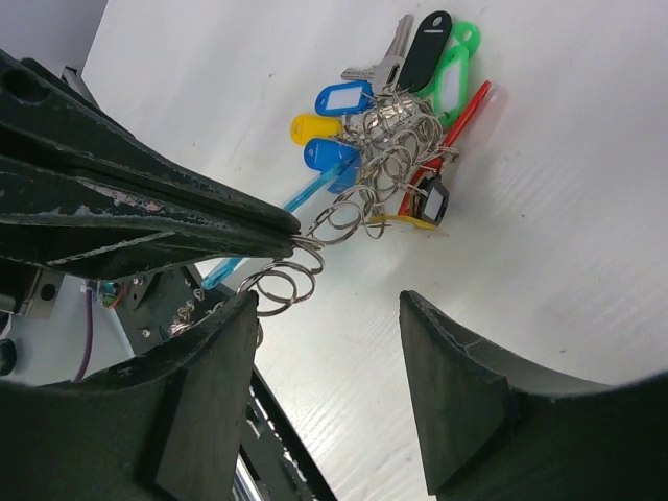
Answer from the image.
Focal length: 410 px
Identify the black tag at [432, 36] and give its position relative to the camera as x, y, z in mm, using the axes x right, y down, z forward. (56, -123, 230)
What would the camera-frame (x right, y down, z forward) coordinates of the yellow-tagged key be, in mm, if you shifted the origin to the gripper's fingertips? (-16, -99, 121)
